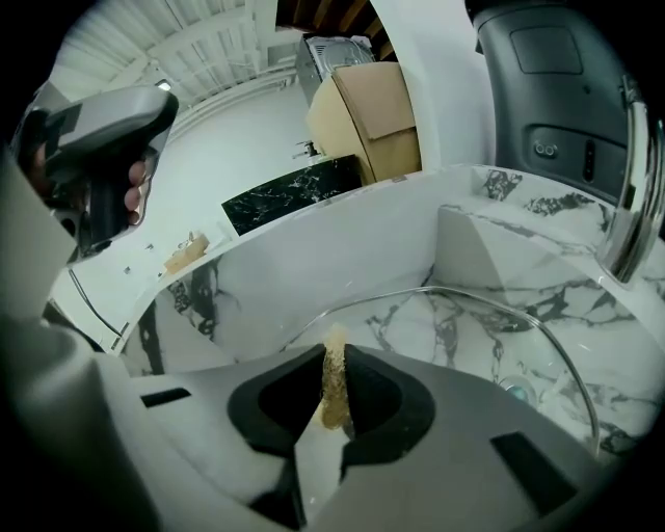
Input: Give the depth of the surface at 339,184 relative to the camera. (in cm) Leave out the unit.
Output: 53.9
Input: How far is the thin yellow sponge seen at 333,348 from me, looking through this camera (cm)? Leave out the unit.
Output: 10.2
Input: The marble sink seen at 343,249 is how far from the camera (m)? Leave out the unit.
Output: 0.150
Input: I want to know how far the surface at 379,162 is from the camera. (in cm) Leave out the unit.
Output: 47.2
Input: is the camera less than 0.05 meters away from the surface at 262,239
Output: Nope
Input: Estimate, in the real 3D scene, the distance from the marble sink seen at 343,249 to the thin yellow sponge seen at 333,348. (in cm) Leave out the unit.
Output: 8.8
